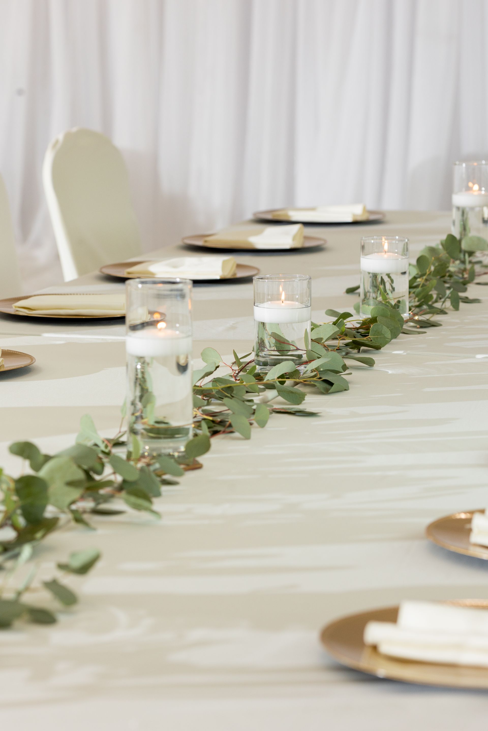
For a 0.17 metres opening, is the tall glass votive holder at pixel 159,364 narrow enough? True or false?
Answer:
true
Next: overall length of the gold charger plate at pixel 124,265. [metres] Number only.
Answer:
0.33
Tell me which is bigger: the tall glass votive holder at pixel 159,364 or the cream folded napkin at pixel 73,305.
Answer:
tall glass votive holder
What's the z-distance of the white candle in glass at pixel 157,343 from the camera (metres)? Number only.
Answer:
1.76
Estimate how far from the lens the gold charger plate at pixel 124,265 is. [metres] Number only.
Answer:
2.88
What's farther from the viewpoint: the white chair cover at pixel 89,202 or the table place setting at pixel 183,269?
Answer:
white chair cover
